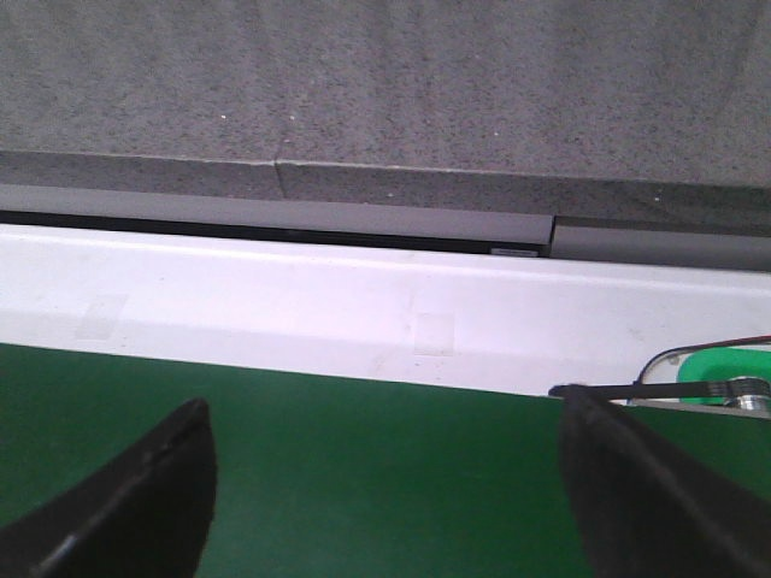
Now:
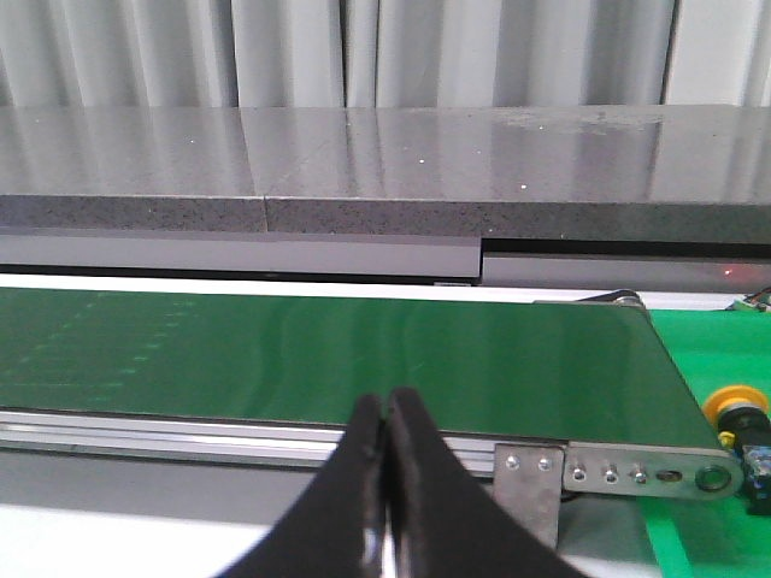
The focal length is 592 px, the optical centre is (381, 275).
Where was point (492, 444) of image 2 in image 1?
out of view
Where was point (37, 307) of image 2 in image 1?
[19, 391]
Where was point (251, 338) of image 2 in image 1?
[276, 477]
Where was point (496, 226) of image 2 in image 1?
[580, 205]
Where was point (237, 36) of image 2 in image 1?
out of view
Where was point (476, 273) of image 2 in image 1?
[545, 241]
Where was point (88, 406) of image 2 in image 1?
out of view
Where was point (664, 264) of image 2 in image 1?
out of view
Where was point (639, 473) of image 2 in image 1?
out of view
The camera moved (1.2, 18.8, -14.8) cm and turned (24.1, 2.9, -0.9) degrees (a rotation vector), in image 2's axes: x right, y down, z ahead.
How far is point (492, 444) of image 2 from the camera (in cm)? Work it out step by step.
In image 1: out of view, so can't triangulate
Depth ≈ 30.3 cm
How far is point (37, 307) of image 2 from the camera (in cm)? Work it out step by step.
In image 1: (19, 391)
Lens distortion: small
With the camera's turn undone = (19, 391) rotated by (-24.1, -2.9, 0.9) degrees = (-108, 696)
Parallax in y = 696 − 307 = 389 px
Pixels from centre = 696 − 275 = 421 px
Depth = (focal length × move down − pixels from centre × move ahead) / parallax = (592 × 18.8 − 421 × (-14.8)) / 389 = (11129.6 − (-6230.8)) / 389 = 17360.4 / 389 = 44.6 cm
